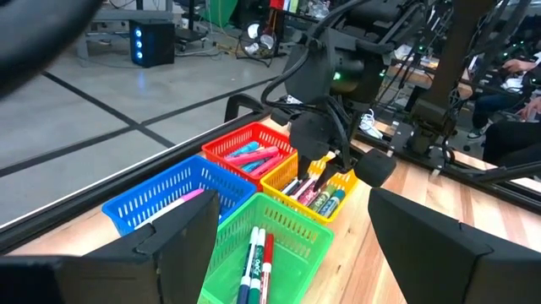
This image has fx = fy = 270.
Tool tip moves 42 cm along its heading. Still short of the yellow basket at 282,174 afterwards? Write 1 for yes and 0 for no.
0

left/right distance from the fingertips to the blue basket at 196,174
It comes to 12.6 cm left.

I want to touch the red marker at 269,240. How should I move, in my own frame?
1.5 cm left, 17.4 cm down and 20.4 cm forward, gripper frame.

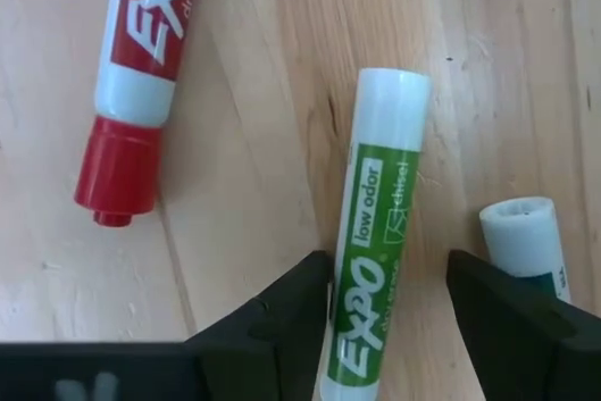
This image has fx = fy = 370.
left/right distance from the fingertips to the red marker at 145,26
It comes to 5.7 cm left.

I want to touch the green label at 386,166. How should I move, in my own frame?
0.3 cm left, 3.3 cm up and 1.6 cm back, gripper frame.

